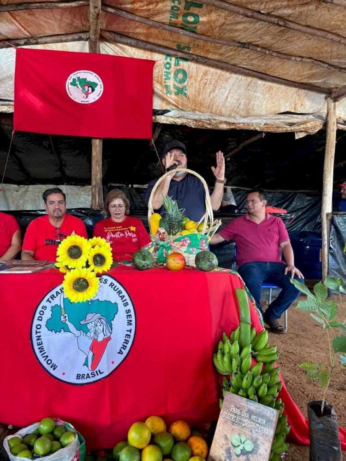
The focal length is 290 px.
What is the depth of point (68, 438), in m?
1.170
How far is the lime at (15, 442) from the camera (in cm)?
117.4
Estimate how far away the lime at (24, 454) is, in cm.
110.2
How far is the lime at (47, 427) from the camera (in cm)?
122.2
